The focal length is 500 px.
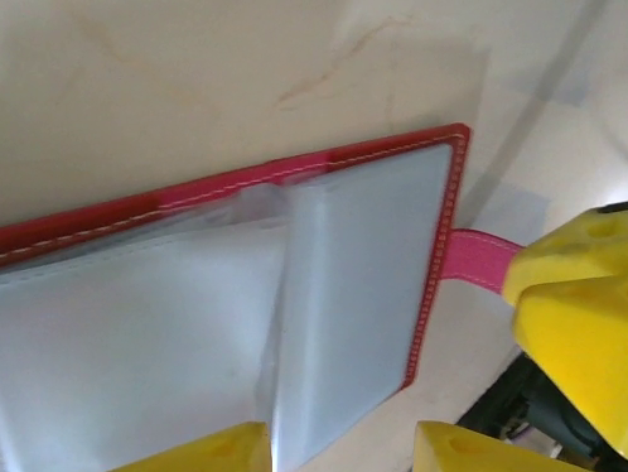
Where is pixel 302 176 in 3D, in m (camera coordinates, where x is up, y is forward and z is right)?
(0.013, 0.113, -0.003)

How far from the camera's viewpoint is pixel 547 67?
0.18m

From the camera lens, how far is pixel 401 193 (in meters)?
0.14

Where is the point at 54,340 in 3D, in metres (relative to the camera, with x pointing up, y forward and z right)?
(-0.017, 0.082, -0.043)

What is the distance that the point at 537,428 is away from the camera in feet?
1.16

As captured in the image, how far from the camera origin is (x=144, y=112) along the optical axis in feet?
0.27

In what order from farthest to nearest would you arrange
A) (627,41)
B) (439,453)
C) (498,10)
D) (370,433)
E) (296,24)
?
(627,41)
(370,433)
(498,10)
(296,24)
(439,453)

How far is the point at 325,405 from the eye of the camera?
0.16 m

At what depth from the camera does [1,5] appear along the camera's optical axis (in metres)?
0.06

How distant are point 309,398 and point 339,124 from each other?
8.4 cm

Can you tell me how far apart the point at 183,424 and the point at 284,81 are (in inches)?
3.07

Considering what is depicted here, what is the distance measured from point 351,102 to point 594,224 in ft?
0.27

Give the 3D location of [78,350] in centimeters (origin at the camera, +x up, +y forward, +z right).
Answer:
(-2.0, 8.6, -4.1)

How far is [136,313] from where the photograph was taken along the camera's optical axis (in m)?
0.09

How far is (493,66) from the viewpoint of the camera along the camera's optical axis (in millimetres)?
154

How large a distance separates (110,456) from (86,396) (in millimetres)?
18

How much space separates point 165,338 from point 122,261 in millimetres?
21

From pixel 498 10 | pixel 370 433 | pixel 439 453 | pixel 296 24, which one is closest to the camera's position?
pixel 439 453

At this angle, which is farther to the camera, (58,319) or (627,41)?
(627,41)

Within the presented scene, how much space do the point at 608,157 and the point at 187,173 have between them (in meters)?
0.29

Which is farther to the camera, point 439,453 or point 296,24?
point 296,24

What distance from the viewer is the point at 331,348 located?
0.15 meters
